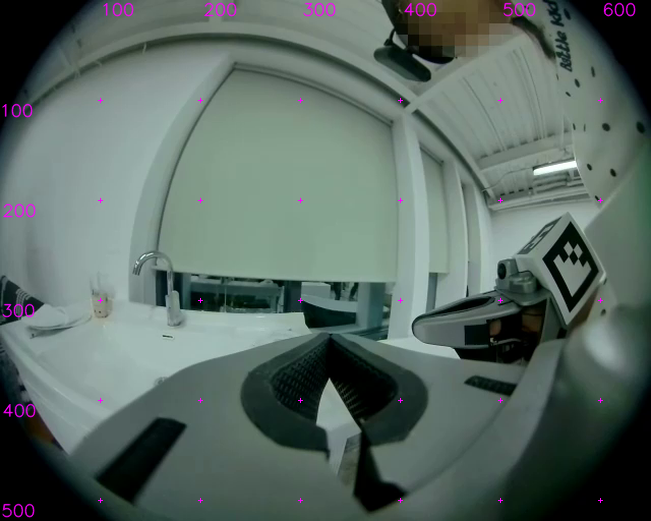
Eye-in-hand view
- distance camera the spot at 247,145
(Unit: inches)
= 26.8
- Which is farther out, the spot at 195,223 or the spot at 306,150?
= spot at 306,150
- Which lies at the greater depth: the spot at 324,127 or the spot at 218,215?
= spot at 324,127
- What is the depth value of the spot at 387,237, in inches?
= 41.0
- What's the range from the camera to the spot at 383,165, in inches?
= 40.4
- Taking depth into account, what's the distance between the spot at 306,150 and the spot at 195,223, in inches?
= 29.0
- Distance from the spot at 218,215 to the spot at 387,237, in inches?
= 41.1
